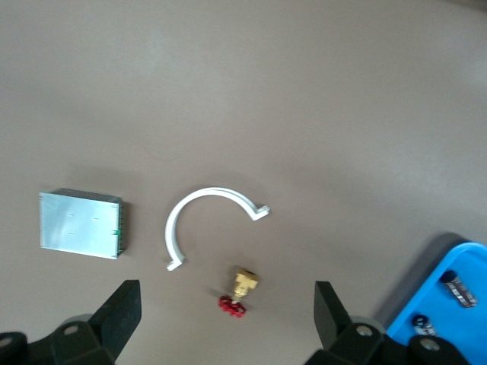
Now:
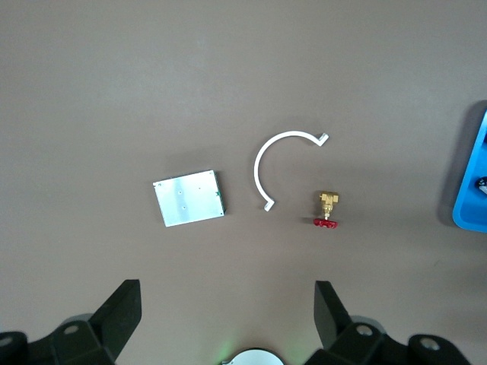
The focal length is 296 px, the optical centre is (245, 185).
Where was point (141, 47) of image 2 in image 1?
[81, 23]
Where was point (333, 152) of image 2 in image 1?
[269, 230]
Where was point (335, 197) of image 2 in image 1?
[254, 282]
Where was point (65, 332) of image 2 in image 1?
on the gripper
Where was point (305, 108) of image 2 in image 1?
[254, 169]
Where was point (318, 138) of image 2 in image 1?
[257, 208]
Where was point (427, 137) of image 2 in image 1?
[379, 250]
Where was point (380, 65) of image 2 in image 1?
[355, 151]
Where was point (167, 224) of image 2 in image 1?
[42, 245]
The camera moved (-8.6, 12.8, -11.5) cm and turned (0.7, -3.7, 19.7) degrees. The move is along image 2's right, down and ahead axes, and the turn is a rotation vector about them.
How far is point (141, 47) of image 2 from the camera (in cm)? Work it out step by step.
Match in image 1: (81, 23)
Lens distortion: small
With the camera's turn undone = (81, 23) rotated by (-0.7, 3.7, -19.7) degrees = (64, 92)
Shift in x = 64 - 141 = -77 px
Pixels from centre = 64 - 245 = -181 px
Depth = (focal length * move right - pixels from centre * move ahead) / shift = (296 * (-8.6) - (-181) * (-11.5)) / (-77) = (-2545.6 - 2081.5) / (-77) = -4627.1 / (-77) = 60.1 cm
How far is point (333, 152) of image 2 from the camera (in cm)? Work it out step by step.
Match in image 1: (269, 230)
Lens distortion: small
With the camera's turn undone = (269, 230) rotated by (-0.7, 3.7, -19.7) degrees = (303, 220)
Shift in y = 220 - 152 = 68 px
Pixels from centre = 220 - 185 = 35 px
Depth = (focal length * move down - pixels from centre * move ahead) / shift = (296 * 12.8 - 35 * (-11.5)) / 68 = (3788.8 - (-402.5)) / 68 = 4191.3 / 68 = 61.6 cm
